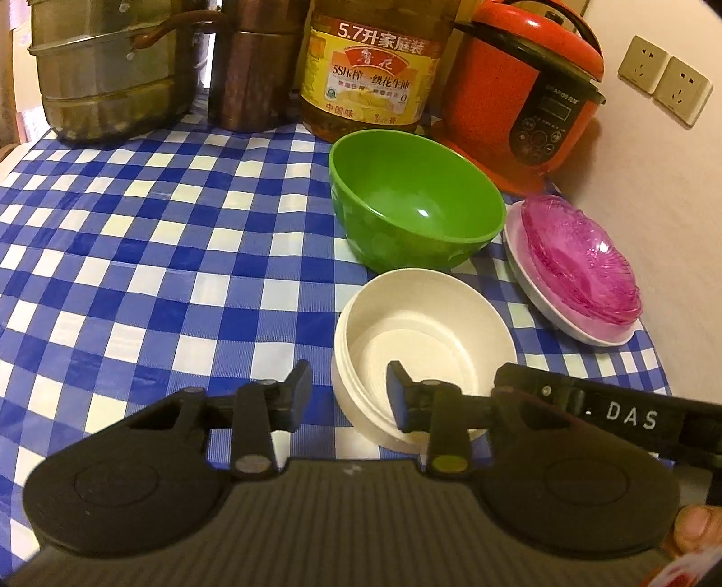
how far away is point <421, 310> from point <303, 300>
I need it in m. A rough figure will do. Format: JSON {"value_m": 0.09}
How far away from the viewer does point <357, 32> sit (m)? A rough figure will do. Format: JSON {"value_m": 0.28}
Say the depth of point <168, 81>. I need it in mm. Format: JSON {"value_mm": 315}
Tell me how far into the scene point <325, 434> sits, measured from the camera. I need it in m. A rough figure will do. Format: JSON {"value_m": 0.19}
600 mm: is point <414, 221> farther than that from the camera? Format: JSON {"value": false}
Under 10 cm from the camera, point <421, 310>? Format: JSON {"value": false}
